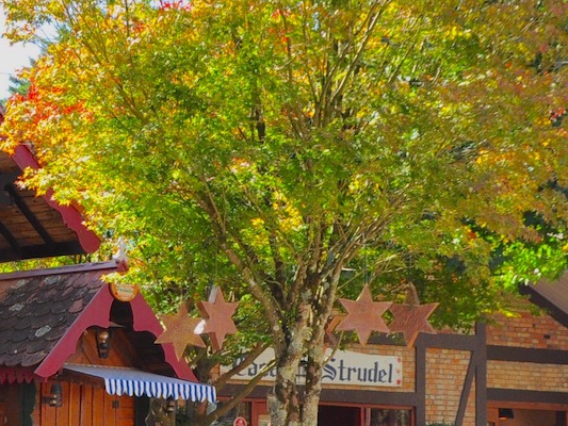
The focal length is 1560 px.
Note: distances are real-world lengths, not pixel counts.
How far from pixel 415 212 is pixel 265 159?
1303 mm

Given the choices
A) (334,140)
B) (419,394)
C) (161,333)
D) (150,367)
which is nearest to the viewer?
(334,140)

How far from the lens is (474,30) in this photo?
13.0m

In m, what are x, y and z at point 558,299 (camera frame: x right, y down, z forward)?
(4.52, 1.46, 26.66)

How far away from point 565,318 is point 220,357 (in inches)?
378

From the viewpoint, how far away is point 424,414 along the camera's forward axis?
80.3 ft

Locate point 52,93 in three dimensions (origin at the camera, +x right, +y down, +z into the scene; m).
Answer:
(-1.97, -1.03, 13.27)

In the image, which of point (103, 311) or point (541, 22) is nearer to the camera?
point (541, 22)

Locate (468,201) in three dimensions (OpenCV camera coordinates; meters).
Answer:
(1.45, -0.08, 12.72)

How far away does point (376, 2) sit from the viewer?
12.8 meters

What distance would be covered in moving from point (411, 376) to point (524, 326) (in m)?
2.80

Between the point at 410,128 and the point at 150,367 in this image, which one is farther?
the point at 150,367

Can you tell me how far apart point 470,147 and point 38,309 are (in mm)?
5419

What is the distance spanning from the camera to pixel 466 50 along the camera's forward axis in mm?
13150

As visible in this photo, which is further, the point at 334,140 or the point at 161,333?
the point at 161,333

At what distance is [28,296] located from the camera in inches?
655

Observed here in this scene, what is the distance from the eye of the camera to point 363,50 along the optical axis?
13.0 metres

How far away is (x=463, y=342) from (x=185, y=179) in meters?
13.0

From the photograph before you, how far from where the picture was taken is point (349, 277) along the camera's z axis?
1603 centimetres

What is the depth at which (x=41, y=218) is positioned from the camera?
1819 centimetres

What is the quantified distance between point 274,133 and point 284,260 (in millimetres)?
1314

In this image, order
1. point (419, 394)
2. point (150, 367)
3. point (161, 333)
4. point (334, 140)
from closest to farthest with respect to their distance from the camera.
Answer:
point (334, 140)
point (161, 333)
point (150, 367)
point (419, 394)

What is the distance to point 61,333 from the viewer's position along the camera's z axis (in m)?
15.5
